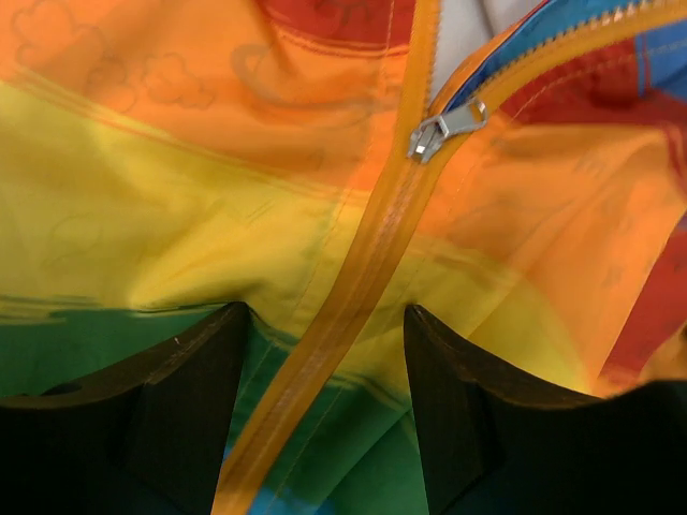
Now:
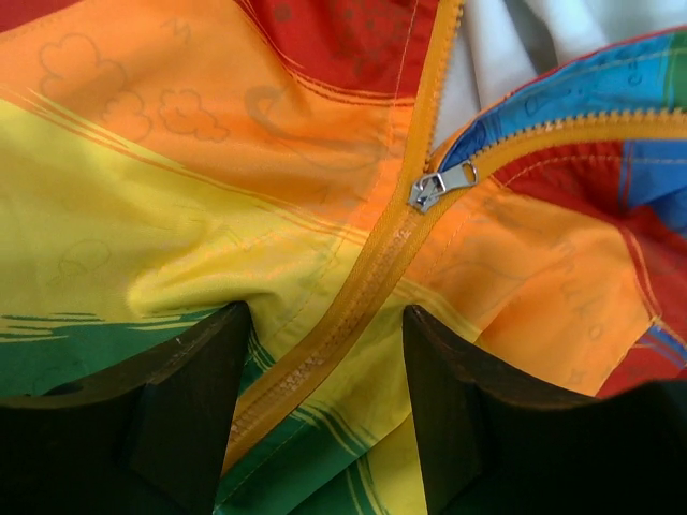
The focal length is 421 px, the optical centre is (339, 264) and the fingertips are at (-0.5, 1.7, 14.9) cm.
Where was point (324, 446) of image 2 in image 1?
[370, 407]
